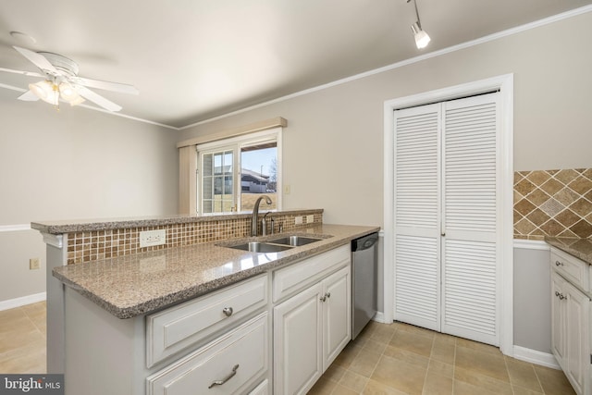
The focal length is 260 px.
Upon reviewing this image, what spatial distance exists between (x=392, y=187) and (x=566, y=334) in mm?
1459

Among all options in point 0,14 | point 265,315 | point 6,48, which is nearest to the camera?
point 265,315

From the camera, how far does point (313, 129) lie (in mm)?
2936

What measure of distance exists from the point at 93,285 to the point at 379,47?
245 cm

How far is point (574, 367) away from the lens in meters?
1.39

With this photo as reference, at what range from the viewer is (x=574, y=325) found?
139 cm

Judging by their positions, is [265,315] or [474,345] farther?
[474,345]

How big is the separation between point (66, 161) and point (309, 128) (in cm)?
314

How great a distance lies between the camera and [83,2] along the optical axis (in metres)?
1.66

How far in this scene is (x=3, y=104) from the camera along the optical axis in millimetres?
2832

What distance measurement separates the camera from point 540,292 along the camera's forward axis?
1.84 meters

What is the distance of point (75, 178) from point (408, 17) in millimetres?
4139

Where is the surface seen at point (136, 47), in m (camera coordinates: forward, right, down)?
(2.16, -1.35, -1.27)

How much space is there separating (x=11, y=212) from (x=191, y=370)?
3.54 m

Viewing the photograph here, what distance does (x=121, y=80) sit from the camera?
2.71 m

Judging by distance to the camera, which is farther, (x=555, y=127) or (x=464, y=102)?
(x=464, y=102)

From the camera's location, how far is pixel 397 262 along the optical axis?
2441 millimetres

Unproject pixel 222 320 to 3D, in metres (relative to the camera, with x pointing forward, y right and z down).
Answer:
(0.95, -0.27, 0.46)

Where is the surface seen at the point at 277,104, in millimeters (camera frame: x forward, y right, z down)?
(3223, -227, -1177)

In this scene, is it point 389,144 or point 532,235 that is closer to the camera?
point 532,235

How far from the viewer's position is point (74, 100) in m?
2.28

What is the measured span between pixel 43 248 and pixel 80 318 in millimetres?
3181

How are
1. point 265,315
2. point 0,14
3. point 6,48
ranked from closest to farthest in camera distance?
point 265,315
point 0,14
point 6,48
